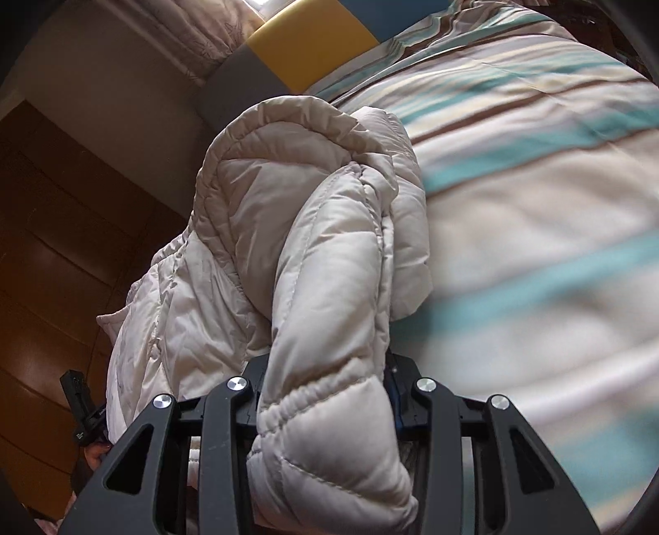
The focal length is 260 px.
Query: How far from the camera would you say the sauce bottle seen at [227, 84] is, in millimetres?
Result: Not in the image.
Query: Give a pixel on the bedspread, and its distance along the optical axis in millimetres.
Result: [536, 205], 115 millimeters
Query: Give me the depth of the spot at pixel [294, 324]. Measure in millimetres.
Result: 72 millimeters.
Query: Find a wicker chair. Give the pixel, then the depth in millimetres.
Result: Not in view.
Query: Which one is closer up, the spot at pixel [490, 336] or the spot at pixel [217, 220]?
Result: The spot at pixel [490, 336].
